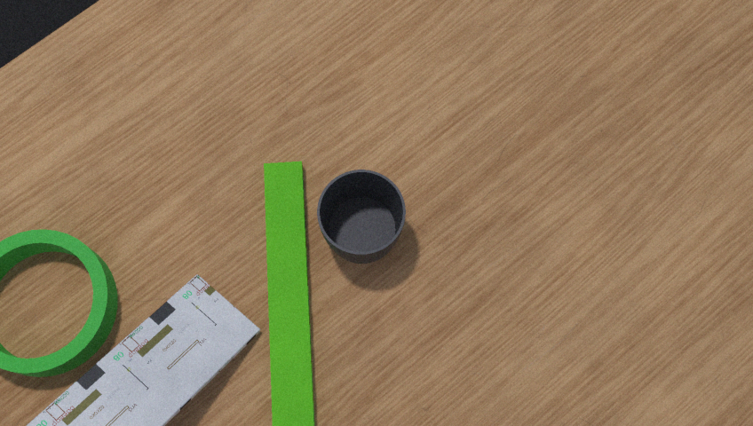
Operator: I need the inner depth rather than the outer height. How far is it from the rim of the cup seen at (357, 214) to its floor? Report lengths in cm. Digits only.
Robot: 4.2
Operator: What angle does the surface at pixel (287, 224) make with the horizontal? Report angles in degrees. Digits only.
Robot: 0
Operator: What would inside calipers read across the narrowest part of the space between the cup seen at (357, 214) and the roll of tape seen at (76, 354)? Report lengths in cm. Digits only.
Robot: 14.4
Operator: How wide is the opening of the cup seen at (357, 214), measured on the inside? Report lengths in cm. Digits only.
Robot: 5.4
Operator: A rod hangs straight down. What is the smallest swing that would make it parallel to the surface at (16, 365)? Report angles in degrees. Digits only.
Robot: 90
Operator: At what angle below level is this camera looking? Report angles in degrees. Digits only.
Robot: 74
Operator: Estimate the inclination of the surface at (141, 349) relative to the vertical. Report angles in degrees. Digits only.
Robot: 71
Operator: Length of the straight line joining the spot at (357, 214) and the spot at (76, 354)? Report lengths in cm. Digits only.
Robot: 20.5
